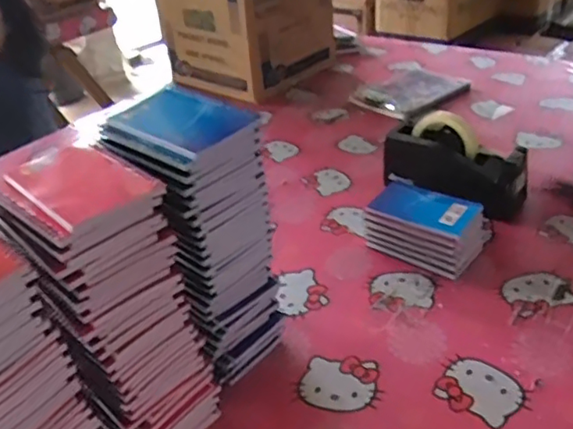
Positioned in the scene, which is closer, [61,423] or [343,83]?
[61,423]

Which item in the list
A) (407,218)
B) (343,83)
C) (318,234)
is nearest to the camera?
(407,218)

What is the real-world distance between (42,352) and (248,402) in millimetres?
247

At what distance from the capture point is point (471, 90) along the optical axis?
124.7cm

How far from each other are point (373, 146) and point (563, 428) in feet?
1.983

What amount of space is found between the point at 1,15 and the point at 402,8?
4.788ft

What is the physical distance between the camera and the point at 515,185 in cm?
80.4

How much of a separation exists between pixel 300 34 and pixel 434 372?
89.3 centimetres

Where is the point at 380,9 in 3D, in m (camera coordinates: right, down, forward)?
(0.391, -0.851, 2.435)

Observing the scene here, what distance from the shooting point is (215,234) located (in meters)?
0.530

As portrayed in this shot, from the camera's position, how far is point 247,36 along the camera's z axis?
1.205m

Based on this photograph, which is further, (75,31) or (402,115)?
(75,31)

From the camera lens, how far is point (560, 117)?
3.587ft

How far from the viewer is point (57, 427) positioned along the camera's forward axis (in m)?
0.453

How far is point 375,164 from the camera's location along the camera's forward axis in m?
0.980

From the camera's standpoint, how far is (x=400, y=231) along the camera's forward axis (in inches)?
29.56

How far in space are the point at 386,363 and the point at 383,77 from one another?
2.913ft

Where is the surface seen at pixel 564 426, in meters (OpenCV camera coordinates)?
(0.262, 0.200, 0.553)

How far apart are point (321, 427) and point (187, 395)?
5.32 inches

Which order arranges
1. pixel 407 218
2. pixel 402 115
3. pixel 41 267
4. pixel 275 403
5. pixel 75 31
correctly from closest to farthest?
pixel 41 267, pixel 275 403, pixel 407 218, pixel 402 115, pixel 75 31

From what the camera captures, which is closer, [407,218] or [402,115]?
[407,218]

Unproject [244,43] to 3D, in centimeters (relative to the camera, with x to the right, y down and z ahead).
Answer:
(-8.6, -35.3, 120.9)

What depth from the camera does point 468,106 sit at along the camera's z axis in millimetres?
1169
